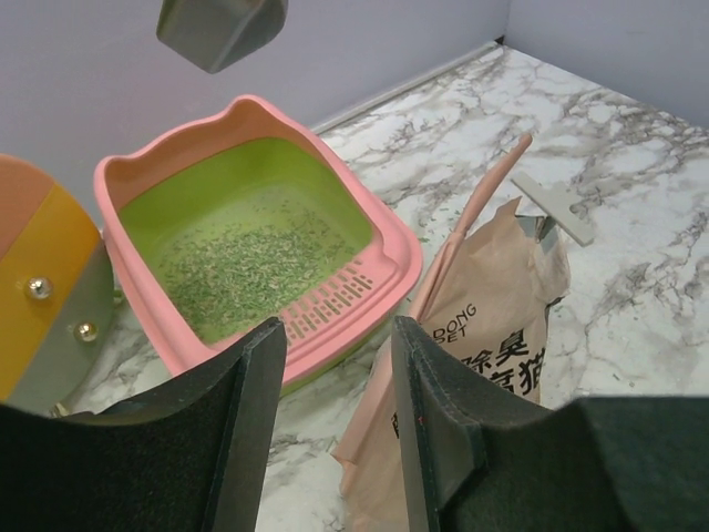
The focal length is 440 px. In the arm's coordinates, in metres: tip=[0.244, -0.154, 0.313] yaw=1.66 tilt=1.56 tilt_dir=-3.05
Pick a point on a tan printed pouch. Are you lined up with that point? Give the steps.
Tan printed pouch: pixel (499, 333)
Spot straight below the gripper: (384, 508)
Gap right in the picture ≈ 0.078 m
Gap up in the picture ≈ 0.047 m
Picture right, in the arm's axes = (cos(yaw), sin(yaw)) = (cos(1.66), sin(1.66)) = (-0.089, 0.996)
Picture up, in the arm's axes = (-sin(yaw), cos(yaw)) = (-0.996, -0.089)
Move = gap right · picture right + gap up · picture up = 0.078 · (-0.089, 0.996) + 0.047 · (-0.996, -0.089) = (-0.054, 0.074) m
New position = tip + move = (0.244, -0.154) + (-0.054, 0.074) = (0.190, -0.080) m
Distance to move = √((-0.054)² + 0.074²) = 0.092 m
Lined up (within 0.02 m)? 0.092 ≥ 0.02, so no
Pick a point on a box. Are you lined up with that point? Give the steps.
Box: pixel (400, 237)
Spot straight below the gripper: (384, 508)
Gap right in the picture ≈ 0.032 m
Gap up in the picture ≈ 0.232 m
Picture right, in the arm's axes = (cos(yaw), sin(yaw)) = (cos(1.66), sin(1.66)) = (-0.089, 0.996)
Picture up, in the arm's axes = (-sin(yaw), cos(yaw)) = (-0.996, -0.089)
Move = gap right · picture right + gap up · picture up = 0.032 · (-0.089, 0.996) + 0.232 · (-0.996, -0.089) = (-0.234, 0.011) m
New position = tip + move = (0.244, -0.154) + (-0.234, 0.011) = (0.010, -0.143) m
Distance to move = √((-0.234)² + 0.011²) = 0.234 m
Lined up (within 0.02 m)? 0.234 ≥ 0.02, so no
